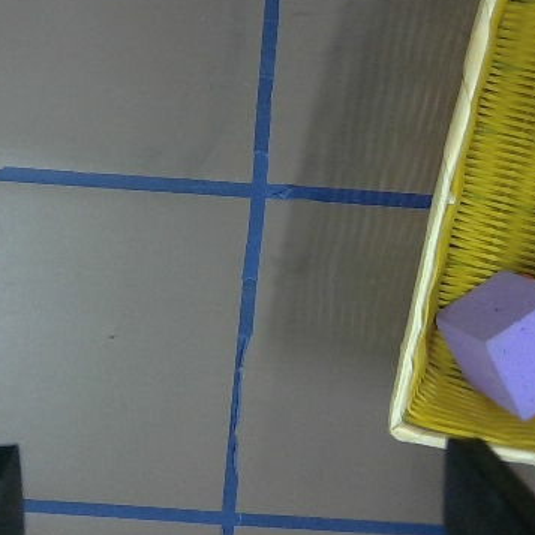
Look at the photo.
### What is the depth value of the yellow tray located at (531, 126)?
0.464 m

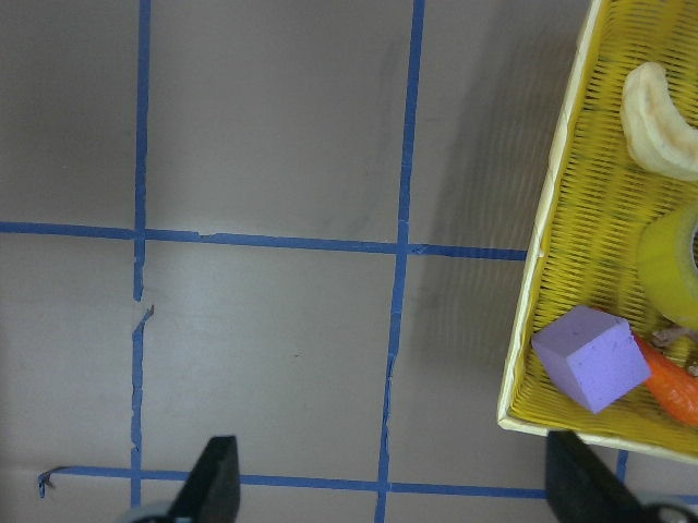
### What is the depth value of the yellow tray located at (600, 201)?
0.465 m

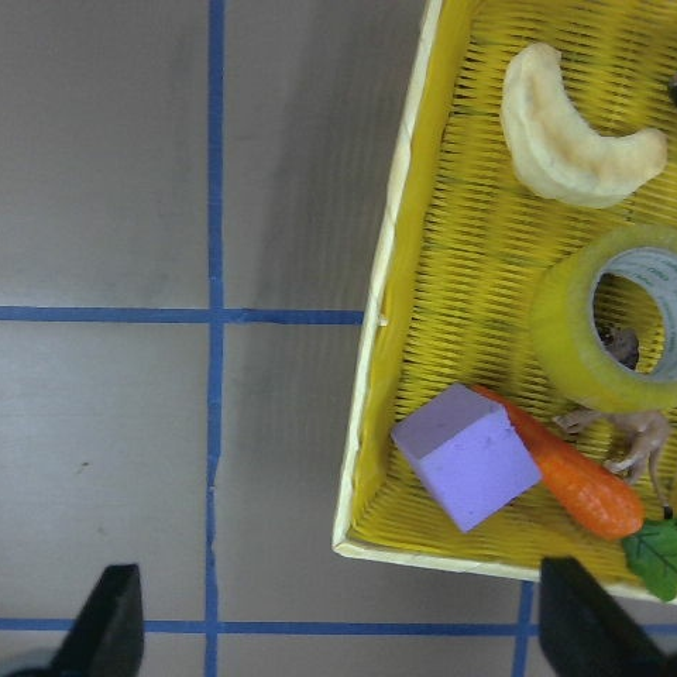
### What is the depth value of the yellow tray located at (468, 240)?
0.439 m

